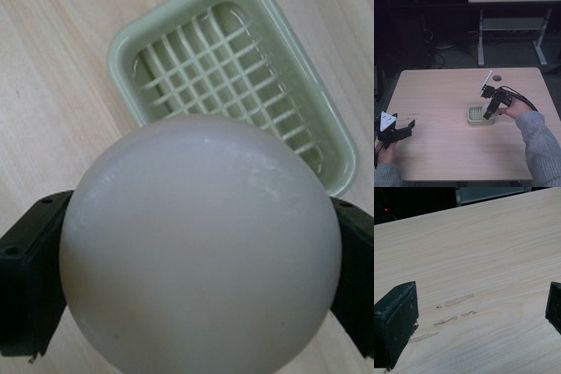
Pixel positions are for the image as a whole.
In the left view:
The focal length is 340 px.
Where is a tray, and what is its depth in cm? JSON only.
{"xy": [233, 71], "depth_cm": 18.0}
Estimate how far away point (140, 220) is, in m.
0.073
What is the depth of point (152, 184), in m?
0.072
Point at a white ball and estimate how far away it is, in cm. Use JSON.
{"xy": [200, 246], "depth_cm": 7.2}
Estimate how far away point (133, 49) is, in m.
0.169
